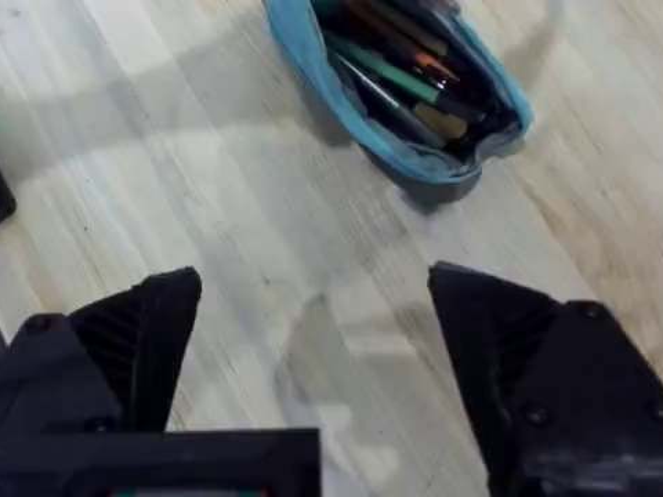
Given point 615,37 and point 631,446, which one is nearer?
point 631,446

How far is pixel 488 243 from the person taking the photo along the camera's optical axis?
397mm

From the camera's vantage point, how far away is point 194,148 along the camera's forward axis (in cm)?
43.5

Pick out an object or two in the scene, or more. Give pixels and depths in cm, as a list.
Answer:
- open bag (417, 152): 35.0 cm

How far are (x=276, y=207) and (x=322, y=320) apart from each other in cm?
10.1

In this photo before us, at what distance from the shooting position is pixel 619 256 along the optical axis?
384 millimetres

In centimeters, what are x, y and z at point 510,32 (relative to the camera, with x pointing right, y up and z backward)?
(14.1, 17.1, -40.2)

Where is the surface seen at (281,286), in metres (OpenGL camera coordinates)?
(-0.042, -0.032, -0.418)

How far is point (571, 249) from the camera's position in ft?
1.276

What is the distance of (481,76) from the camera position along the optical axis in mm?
357

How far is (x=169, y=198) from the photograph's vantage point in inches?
17.15

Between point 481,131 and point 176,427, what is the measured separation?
34.2 cm

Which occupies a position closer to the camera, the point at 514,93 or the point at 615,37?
the point at 514,93

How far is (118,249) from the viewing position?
44.0 cm

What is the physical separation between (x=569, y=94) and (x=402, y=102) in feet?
0.430

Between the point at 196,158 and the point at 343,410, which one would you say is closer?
the point at 343,410

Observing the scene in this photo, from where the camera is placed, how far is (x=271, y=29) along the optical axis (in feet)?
1.376

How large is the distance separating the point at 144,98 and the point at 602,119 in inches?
14.88
